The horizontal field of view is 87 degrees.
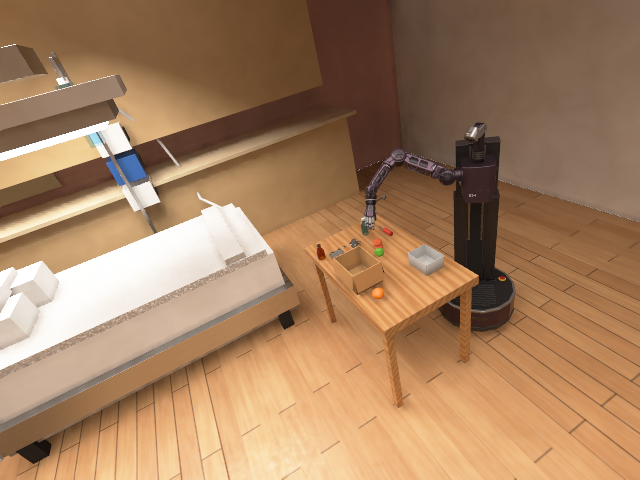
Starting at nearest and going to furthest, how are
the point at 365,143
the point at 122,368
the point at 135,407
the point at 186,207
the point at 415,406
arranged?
the point at 415,406 < the point at 122,368 < the point at 135,407 < the point at 186,207 < the point at 365,143

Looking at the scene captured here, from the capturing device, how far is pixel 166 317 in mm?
2356

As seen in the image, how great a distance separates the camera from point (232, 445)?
209.4 centimetres

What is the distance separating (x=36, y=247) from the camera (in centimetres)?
319.9

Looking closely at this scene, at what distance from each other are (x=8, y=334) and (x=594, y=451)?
134.46 inches

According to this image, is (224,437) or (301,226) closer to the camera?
(224,437)

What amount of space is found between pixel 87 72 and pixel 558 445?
13.892 feet

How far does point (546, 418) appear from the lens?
1.834 metres

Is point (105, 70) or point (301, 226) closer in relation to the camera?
point (105, 70)

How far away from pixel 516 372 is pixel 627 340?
725 mm

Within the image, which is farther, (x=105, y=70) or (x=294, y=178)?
(x=294, y=178)

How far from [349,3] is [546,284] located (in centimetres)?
394.5

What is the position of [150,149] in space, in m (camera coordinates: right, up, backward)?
(-1.970, 1.052, -3.907)

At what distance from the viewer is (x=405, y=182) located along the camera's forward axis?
4576mm

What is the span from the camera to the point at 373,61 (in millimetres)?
4676

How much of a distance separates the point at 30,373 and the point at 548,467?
9.783 feet

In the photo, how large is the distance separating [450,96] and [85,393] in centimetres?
468.9

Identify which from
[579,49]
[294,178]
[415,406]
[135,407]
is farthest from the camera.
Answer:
[294,178]

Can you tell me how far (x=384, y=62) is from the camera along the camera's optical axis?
475.4 cm

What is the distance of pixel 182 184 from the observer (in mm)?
3551

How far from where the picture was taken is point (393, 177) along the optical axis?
15.719ft

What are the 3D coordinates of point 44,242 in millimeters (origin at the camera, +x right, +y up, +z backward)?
(-2633, -24, -3211)

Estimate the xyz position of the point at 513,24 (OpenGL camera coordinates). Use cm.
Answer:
(183.3, 204.1, -318.3)
